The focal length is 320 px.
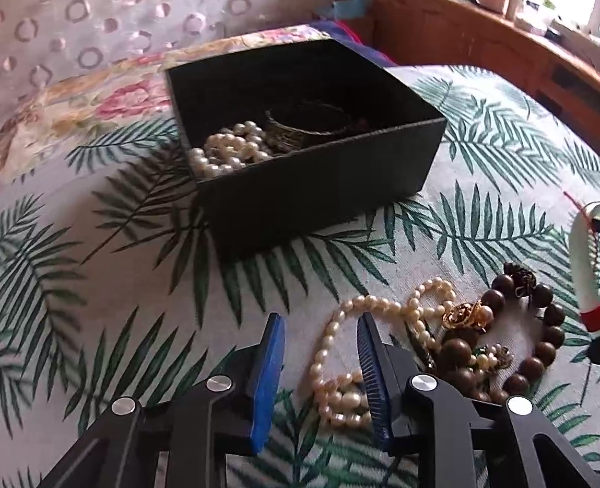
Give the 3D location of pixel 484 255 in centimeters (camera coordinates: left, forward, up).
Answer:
(-10.7, 16.4, -0.7)

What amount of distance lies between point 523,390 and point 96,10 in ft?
6.833

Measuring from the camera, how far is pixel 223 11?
4.972 ft

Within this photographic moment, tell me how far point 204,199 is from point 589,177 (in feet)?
1.131

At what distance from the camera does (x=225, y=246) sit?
0.145 m

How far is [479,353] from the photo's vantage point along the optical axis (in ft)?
0.398

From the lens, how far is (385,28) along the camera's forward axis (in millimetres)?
1461

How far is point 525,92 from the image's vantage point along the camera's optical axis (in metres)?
0.949

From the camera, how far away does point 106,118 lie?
75.6cm

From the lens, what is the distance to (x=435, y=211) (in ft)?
0.600

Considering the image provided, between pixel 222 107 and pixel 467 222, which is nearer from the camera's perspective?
pixel 467 222

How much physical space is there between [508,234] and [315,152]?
138 mm

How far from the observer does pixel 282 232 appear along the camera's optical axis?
0.158 metres

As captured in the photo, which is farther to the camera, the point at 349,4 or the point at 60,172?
the point at 349,4

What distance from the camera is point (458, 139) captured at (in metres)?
0.231

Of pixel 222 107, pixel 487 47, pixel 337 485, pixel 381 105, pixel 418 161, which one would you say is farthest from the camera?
pixel 487 47

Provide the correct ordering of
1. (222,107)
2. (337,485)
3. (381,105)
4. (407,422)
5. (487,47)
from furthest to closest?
1. (487,47)
2. (222,107)
3. (381,105)
4. (337,485)
5. (407,422)

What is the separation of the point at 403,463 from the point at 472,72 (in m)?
0.428

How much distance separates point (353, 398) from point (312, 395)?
0.056ft

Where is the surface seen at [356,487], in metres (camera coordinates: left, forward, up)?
(-0.021, 0.099, -0.096)

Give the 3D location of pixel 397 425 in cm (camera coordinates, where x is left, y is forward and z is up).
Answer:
(-2.2, 6.5, -4.3)

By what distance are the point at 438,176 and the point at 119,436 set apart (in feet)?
0.720

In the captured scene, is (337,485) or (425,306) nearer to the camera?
(337,485)
